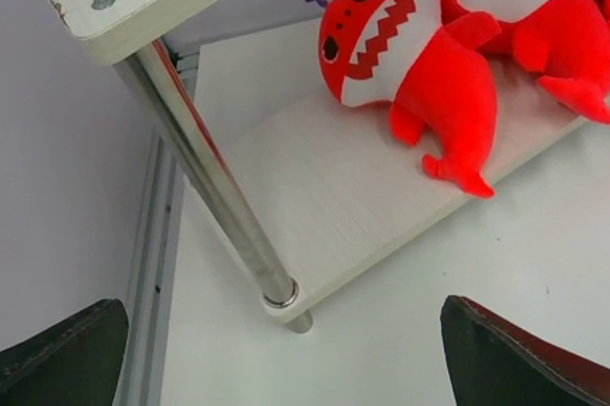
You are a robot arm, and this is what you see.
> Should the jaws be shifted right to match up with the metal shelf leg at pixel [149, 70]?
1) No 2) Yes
1
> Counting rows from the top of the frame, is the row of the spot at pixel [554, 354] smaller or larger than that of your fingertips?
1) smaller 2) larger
2
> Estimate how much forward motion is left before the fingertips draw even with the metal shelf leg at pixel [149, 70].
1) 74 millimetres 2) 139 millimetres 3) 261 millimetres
2
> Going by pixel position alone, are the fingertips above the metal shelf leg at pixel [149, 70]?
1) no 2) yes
1
